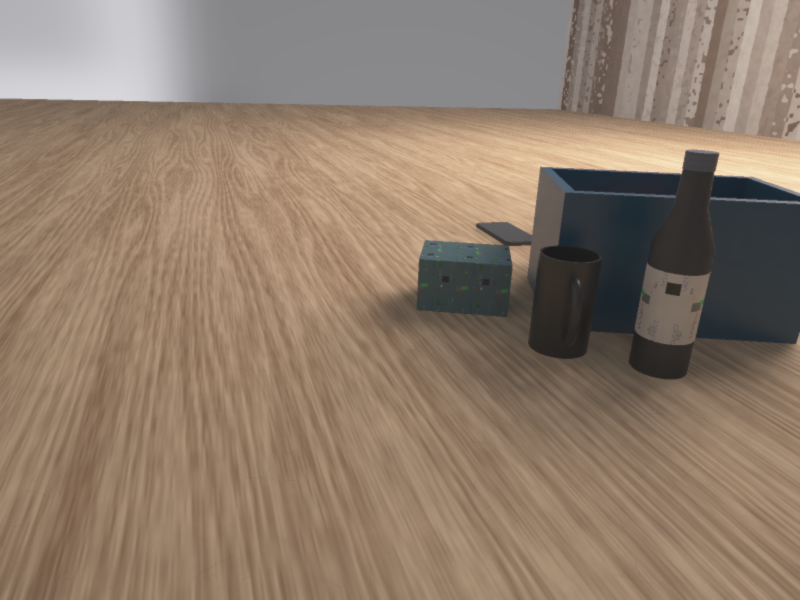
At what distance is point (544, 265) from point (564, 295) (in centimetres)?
3.9

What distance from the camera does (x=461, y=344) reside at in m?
0.697

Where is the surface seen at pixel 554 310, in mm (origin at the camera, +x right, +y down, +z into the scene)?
(168, 11, 656)

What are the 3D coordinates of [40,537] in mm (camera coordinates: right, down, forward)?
(-235, 155, 394)

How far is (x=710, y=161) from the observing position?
56.8cm

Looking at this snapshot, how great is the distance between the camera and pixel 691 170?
577 millimetres

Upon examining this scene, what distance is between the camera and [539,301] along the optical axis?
0.669 meters

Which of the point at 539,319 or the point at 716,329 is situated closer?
the point at 539,319

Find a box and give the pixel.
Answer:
[464,278]

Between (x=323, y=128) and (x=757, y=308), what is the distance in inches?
104.54

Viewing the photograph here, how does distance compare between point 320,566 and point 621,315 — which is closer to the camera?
point 320,566

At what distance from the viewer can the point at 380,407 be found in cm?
56.1

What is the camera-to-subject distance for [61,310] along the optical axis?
748 millimetres

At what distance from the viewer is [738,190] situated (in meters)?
0.854

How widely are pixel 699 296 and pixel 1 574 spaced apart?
61.6 cm

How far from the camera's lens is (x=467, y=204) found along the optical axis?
1.438 metres

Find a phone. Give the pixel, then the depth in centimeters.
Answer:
[506,233], 115.7 centimeters

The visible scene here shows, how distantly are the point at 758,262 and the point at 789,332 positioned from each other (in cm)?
10.2
